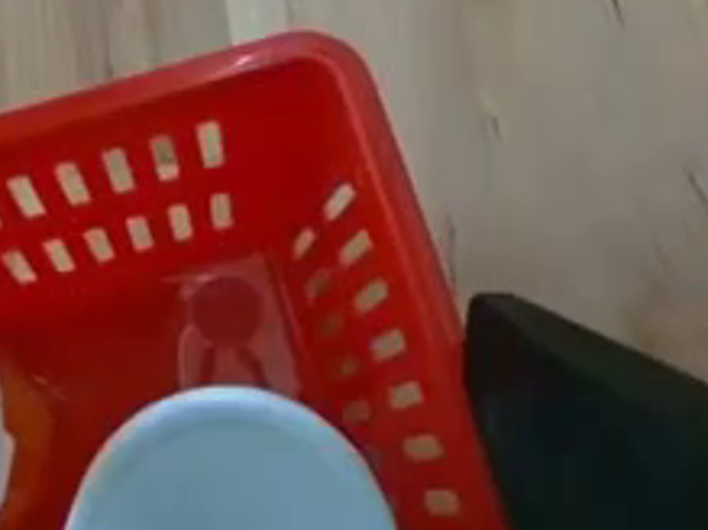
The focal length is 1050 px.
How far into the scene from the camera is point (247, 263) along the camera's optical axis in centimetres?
18.0

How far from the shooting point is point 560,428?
0.323 ft

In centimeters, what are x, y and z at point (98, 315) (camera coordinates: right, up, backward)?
(-4.4, -0.9, -17.9)

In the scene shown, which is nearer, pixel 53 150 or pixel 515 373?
pixel 515 373

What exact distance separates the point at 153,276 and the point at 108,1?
0.059 m

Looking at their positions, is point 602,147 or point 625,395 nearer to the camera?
point 625,395

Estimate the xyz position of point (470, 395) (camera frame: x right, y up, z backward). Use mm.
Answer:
(11, -13, -117)

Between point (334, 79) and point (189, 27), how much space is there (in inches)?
2.85

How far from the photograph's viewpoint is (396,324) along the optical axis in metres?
0.139

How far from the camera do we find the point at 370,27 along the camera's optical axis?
0.201 m

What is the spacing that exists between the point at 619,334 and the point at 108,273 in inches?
3.46

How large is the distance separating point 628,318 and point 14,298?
0.105 m

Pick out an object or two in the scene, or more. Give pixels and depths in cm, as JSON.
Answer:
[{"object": "basket", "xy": [50, 205], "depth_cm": 14.3}]

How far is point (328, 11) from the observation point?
0.659 ft

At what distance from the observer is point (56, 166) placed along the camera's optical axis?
0.137 m

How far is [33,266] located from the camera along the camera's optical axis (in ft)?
0.514

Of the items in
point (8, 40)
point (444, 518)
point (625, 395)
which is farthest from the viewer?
point (8, 40)

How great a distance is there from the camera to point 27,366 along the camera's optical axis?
17.7 cm
